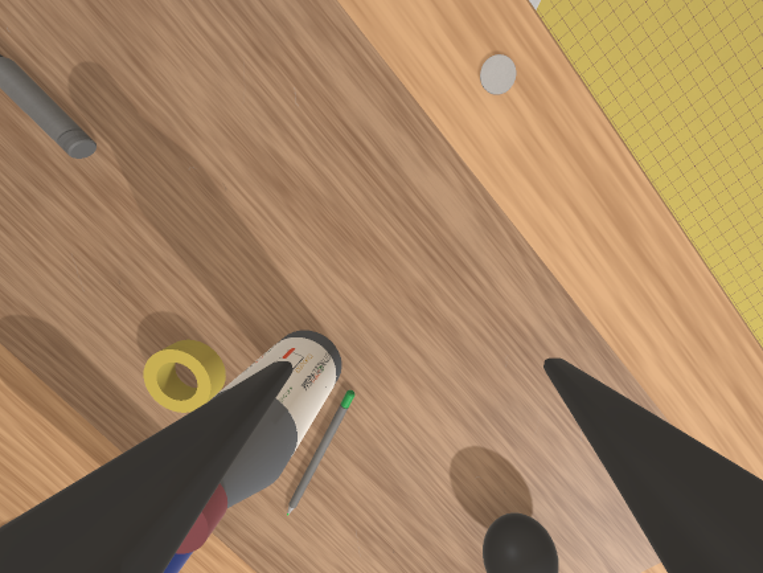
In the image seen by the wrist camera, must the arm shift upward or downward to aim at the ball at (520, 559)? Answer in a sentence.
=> Shift down, then it points at the ball at (520, 559).
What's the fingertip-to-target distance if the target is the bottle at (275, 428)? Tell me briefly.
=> 9.5 centimeters from the fingertips.
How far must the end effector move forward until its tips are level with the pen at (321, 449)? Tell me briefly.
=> Looks like 12.6 centimeters.
